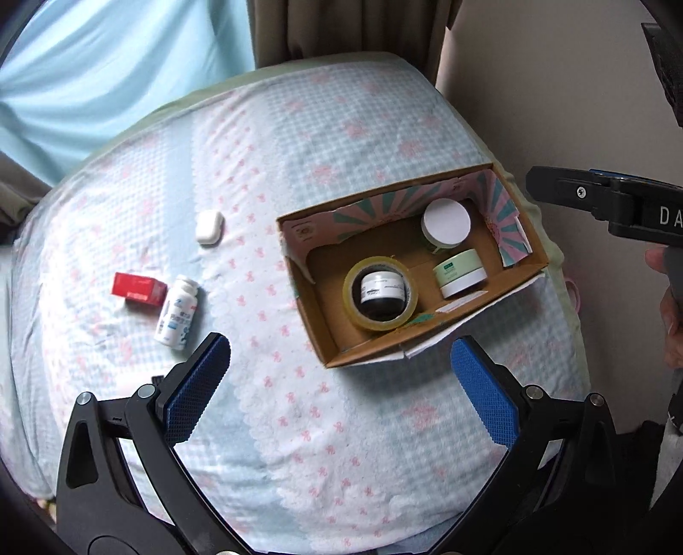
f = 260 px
Less than 90 cm between the lens and the spot at pixel (474,234)? Reply YES or NO.

YES

Does the spot at pixel (504,226) lie beyond 20 cm of the camera? Reply YES or NO.

YES

Give me the depth of the spot at pixel (349,299). In cm, please. No need to be exact. Digits only.

32

I'd like the distance from the camera to the spot at pixel (284,89). In cm, please. No need to be exact. Digits only.

51

The spot at pixel (190,153) is how far from the camera, in cm? No need to be exact. Digits only.

45

am i right that the spot at pixel (118,290) is further from camera than the spot at pixel (207,54)
Reply YES or NO.

NO

How far would I have to move to get from the spot at pixel (474,234) to the spot at pixel (190,153) in a straight line, in cm? No need to be exact. Digits only.

57

Give me the direct distance from the spot at pixel (284,89) to the spot at pixel (118,290). In cm, please. No need to be exact. Digits only.

54

